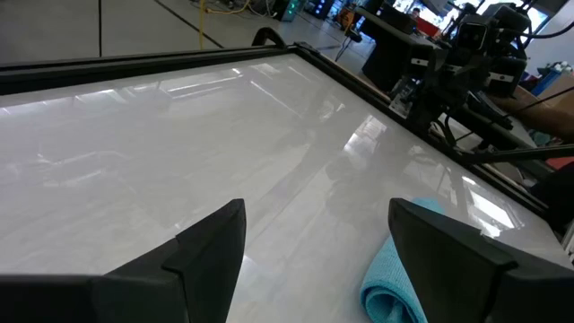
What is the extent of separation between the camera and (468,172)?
68.9 centimetres

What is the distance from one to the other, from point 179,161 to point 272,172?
113mm

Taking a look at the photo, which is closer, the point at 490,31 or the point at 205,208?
the point at 205,208

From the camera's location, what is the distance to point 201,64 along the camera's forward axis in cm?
51.3

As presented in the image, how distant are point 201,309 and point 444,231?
6.5cm

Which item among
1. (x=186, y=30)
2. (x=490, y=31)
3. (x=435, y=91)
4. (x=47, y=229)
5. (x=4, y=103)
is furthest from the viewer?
(x=186, y=30)

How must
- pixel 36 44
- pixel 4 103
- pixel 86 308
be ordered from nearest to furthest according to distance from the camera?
pixel 86 308, pixel 4 103, pixel 36 44

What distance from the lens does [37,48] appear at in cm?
158.4

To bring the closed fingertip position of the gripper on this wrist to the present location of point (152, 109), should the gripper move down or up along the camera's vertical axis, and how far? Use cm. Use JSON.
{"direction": "up", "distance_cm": 8.7}

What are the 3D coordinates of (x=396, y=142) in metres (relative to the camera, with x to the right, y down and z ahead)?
(0.236, -0.048, 0.637)

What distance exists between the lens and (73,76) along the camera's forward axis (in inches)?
13.36

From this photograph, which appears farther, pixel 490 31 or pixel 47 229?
pixel 490 31

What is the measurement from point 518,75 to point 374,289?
0.472 metres

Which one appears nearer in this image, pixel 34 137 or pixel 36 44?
pixel 34 137

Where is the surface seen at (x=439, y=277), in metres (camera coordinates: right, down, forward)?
(0.040, 0.030, 0.076)

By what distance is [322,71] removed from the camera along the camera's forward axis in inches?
31.08

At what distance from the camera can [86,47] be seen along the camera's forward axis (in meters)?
1.786

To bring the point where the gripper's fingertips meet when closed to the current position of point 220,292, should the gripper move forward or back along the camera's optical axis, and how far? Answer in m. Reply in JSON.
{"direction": "back", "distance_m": 0.028}

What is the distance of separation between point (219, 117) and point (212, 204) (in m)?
0.163

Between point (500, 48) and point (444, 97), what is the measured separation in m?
0.143

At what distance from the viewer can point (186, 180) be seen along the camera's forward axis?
30.3cm

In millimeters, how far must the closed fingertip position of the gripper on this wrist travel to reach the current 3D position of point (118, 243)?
191

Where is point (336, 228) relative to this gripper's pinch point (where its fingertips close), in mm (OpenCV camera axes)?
(47, 58, 239)

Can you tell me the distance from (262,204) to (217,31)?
267.4cm

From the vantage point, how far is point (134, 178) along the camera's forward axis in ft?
0.909

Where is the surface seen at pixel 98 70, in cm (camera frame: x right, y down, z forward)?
(-24.1, -11.8, 36.2)

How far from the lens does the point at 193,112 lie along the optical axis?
39.9cm
